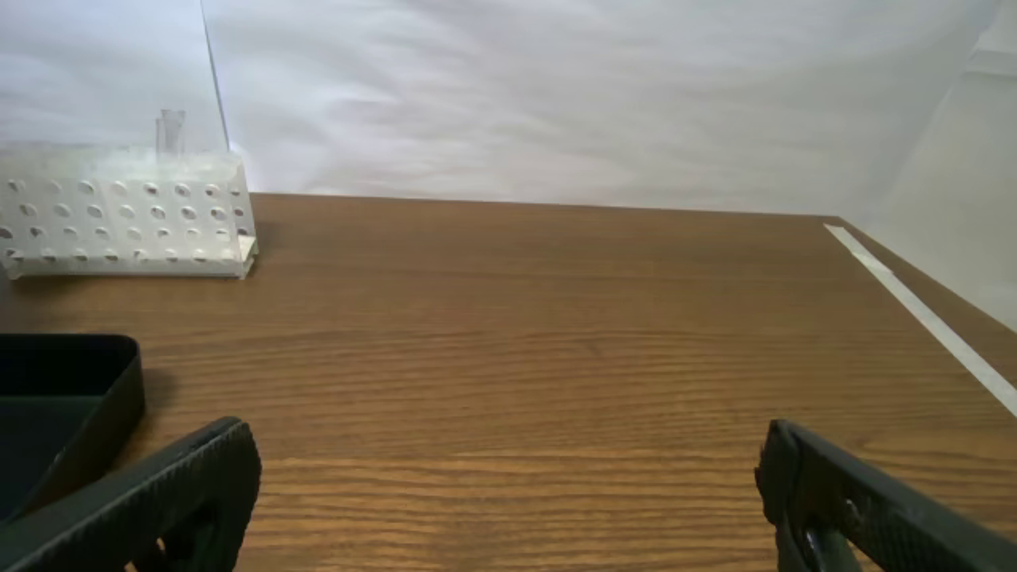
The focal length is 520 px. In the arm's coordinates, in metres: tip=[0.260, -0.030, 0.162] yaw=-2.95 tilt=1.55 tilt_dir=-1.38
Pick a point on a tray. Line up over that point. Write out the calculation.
Tray: pixel (72, 391)
Where the gripper would land: below the picture
Gap right in the picture ≈ -0.257 m
Gap up in the picture ≈ 0.168 m
Picture right, in the arm's axes = (cos(yaw), sin(yaw)) = (cos(-2.95), sin(-2.95)) = (-0.982, -0.190)
Picture up, in the arm's axes = (-sin(yaw), cos(yaw)) = (0.190, -0.982)
Move = gap right × picture right + gap up × picture up = -0.257 × (-0.982, -0.190) + 0.168 × (0.190, -0.982) = (0.284, -0.116) m
New position = tip + move = (0.260, -0.030) + (0.284, -0.116) = (0.544, -0.146) m
Distance to move = √(0.284² + (-0.116)²) = 0.307 m
Lined up before the move (within 0.02 m)? 0.307 ≥ 0.02, so no
